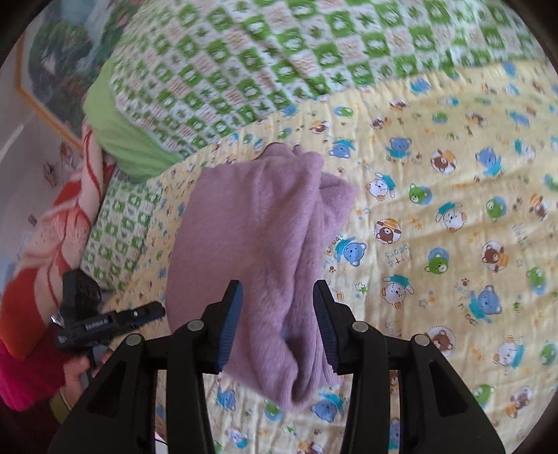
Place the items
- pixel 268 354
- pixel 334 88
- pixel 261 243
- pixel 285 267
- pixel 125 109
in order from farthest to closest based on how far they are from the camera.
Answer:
pixel 125 109 > pixel 334 88 > pixel 261 243 > pixel 285 267 > pixel 268 354

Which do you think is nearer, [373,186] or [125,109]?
[373,186]

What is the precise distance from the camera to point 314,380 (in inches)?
5.31

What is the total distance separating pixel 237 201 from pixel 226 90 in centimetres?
25.3

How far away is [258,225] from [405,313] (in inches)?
6.66

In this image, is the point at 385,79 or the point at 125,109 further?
the point at 125,109

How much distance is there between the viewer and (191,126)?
0.429m

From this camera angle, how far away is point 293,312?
0.531ft

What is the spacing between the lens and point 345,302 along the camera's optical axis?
0.207m

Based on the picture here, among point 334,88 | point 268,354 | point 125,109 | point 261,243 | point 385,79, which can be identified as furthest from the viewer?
point 125,109

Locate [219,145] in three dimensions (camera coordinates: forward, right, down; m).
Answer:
(0.440, -0.127, -0.191)

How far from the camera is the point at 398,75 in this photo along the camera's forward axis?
0.784 feet

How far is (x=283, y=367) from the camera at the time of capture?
0.139 m

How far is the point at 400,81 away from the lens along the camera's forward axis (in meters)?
0.236

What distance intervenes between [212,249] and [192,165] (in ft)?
1.107

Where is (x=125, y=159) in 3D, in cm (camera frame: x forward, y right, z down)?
(55.3, -50.0, -23.7)

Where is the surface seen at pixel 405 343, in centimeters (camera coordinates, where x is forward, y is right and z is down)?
(6.6, 5.2, 4.5)

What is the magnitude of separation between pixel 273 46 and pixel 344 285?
35.8 cm

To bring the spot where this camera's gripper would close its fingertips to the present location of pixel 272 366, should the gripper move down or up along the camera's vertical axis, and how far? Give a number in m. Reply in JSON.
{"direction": "down", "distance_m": 0.067}

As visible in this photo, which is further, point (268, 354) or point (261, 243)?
point (261, 243)

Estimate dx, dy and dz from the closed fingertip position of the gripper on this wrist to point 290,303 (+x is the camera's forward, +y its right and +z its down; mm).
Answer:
(34, 10, 21)

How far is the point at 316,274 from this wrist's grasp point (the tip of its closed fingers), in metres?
0.053

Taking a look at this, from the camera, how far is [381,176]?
22.9cm

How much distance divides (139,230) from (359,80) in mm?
654

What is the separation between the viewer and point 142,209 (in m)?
0.547

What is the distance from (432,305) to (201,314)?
0.230 metres

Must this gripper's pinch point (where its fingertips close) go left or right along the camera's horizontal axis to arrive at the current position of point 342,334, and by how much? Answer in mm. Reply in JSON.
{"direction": "right", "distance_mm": 24}
